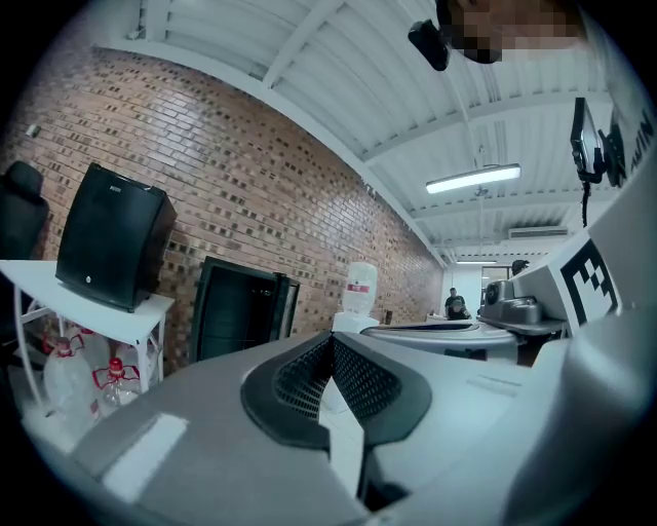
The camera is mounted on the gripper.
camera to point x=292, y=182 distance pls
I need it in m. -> The camera is 1.177 meters from point x=292, y=182.
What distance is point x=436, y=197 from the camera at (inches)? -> 92.0 inches, roughly.
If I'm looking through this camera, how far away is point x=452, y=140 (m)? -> 1.250 meters or so.
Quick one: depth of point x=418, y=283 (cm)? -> The camera is 300.7 centimeters from point x=418, y=283.
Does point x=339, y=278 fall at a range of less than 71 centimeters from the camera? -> no
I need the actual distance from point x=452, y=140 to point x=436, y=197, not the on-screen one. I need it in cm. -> It's about 122.1 centimeters.
